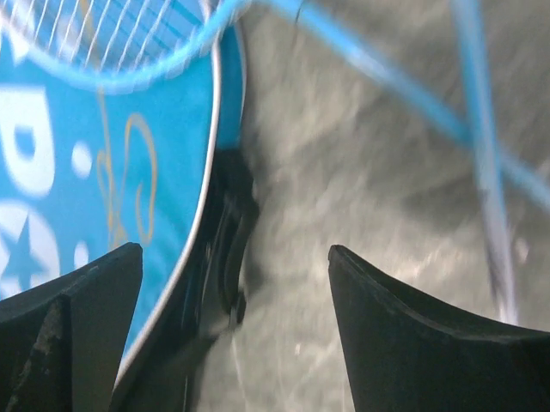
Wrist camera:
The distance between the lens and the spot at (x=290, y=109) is 6.9 inches.
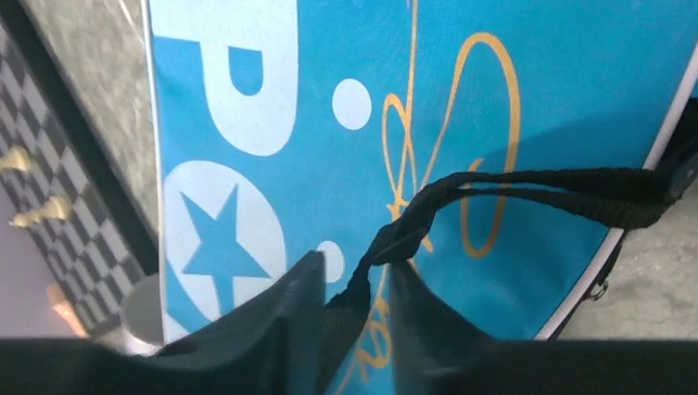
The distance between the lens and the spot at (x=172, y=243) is 9.9 inches.
